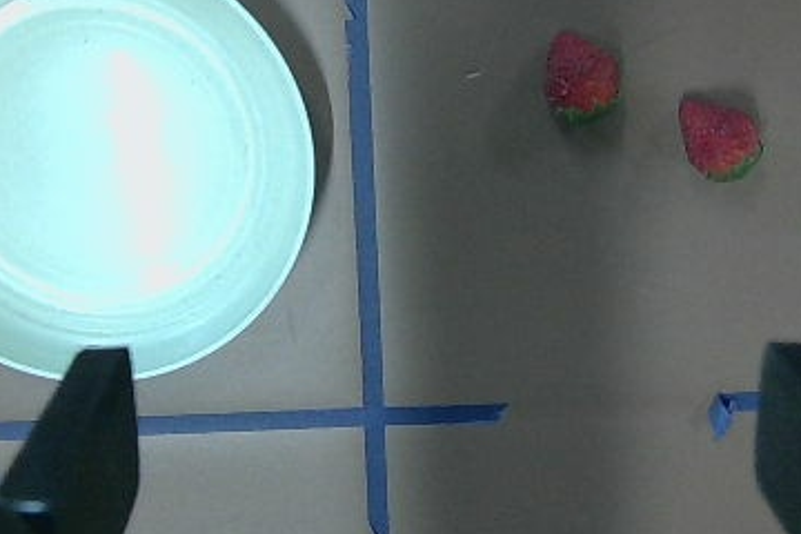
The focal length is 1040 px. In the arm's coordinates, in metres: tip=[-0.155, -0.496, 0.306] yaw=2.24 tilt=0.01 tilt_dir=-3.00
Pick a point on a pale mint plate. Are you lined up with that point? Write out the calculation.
Pale mint plate: at (81, 156)
Where the gripper would land: (407, 76)
Error right in the picture ≈ -0.146 m
Error up in the picture ≈ -0.033 m
Picture right, in the arm's axes = (cos(yaw), sin(yaw)) = (cos(2.24), sin(2.24)) = (-0.620, 0.784)
Picture up, in the arm's axes = (-sin(yaw), cos(yaw)) = (-0.784, -0.620)
Move = error right × picture right + error up × picture up = -0.146 × (-0.620, 0.784) + (-0.033) × (-0.784, -0.620) = (0.116, -0.094) m
New position = tip + move = (-0.155, -0.496) + (0.116, -0.094) = (-0.039, -0.590) m
Distance to move = √(0.116² + (-0.094)²) = 0.149 m
Lined up (within 0.02 m)? 0.149 ≥ 0.02, so no
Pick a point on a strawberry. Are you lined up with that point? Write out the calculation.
Strawberry: at (581, 72)
Where the gripper would land: (407, 76)
Error right in the picture ≈ 0.071 m
Error up in the picture ≈ 0.005 m
Picture right, in the arm's axes = (cos(yaw), sin(yaw)) = (cos(2.24), sin(2.24)) = (-0.620, 0.784)
Picture up, in the arm's axes = (-sin(yaw), cos(yaw)) = (-0.784, -0.620)
Move = error right × picture right + error up × picture up = 0.071 × (-0.620, 0.784) + 0.005 × (-0.784, -0.620) = (-0.048, 0.053) m
New position = tip + move = (-0.155, -0.496) + (-0.048, 0.053) = (-0.203, -0.443) m
Distance to move = √((-0.048)² + 0.053²) = 0.072 m
Lined up (within 0.02 m)? 0.072 ≥ 0.02, so no
